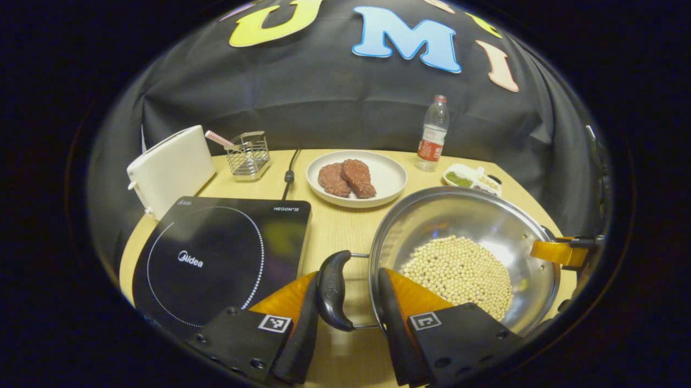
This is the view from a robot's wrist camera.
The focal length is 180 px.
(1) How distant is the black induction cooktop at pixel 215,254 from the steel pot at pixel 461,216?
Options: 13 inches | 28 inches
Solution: 13 inches
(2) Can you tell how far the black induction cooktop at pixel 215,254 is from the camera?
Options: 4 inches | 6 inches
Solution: 6 inches
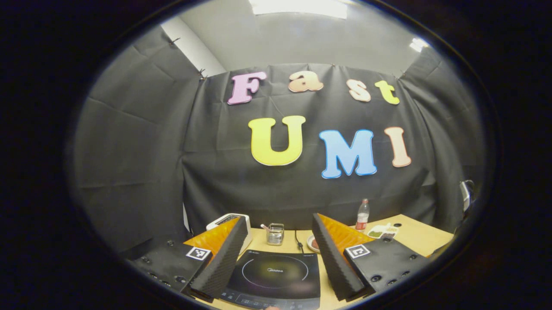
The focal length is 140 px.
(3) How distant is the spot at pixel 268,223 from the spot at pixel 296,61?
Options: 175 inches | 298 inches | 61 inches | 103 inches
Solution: 103 inches
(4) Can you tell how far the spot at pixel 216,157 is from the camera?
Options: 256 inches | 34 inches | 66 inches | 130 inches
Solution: 34 inches
